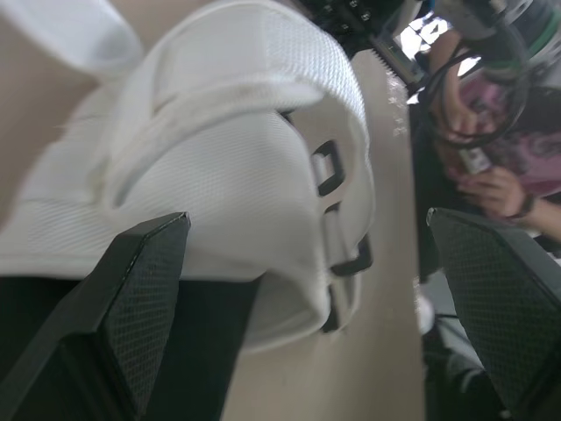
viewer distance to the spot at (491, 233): 7.3 centimetres.
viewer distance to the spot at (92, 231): 9.9 centimetres.
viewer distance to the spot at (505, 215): 84.2 centimetres.
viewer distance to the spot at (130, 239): 7.3 centimetres.
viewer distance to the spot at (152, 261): 7.5 centimetres.
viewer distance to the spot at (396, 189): 34.6 centimetres.
